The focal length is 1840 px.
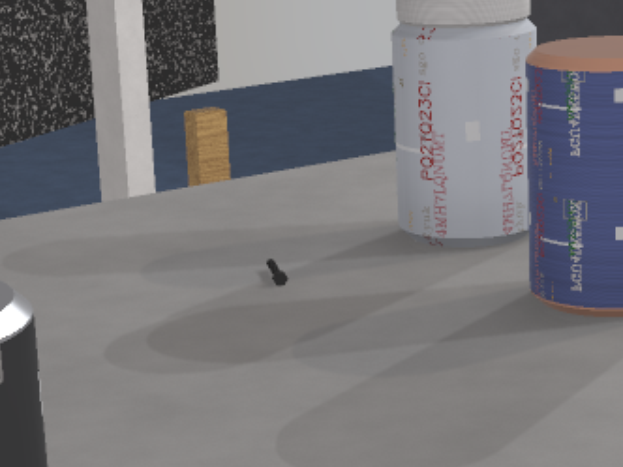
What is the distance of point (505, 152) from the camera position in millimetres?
890

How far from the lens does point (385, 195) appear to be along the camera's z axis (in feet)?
3.363

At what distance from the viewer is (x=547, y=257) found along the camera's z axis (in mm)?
783

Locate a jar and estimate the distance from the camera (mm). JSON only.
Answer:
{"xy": [462, 111], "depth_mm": 882}

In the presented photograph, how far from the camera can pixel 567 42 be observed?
2.623 feet

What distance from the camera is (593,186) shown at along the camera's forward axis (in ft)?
2.493

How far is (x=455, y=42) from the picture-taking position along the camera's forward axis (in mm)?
874

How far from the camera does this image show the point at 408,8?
2.914 ft
